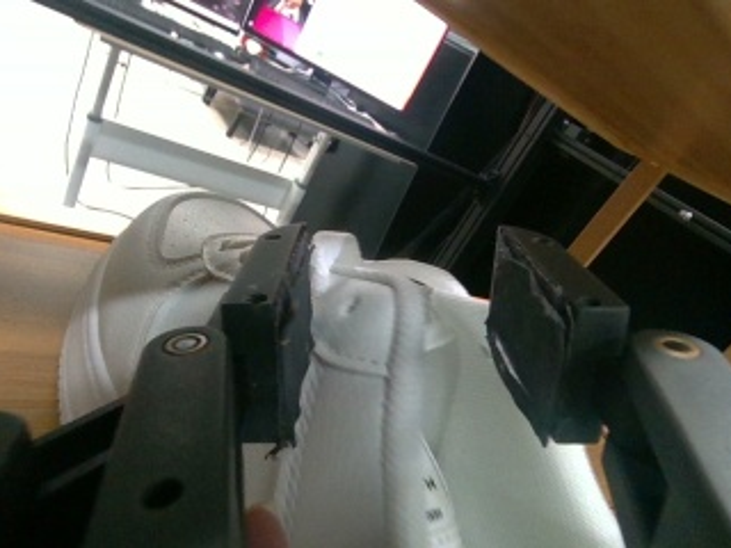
- the point at x=119, y=199 observed depth: 1.97 m.
- depth of the point at x=14, y=375: 0.17 m.
- distance the point at x=37, y=288 to the point at x=595, y=211: 1.33 m.
- less depth (the point at x=37, y=288 vs the point at x=656, y=359): The point at x=656, y=359.
- the point at x=499, y=81 depth estimate: 1.44 m.
- the point at x=476, y=195 to the point at x=119, y=199 dist: 1.39 m.
- est. distance the point at x=656, y=359 to the point at x=499, y=81: 1.53 m.
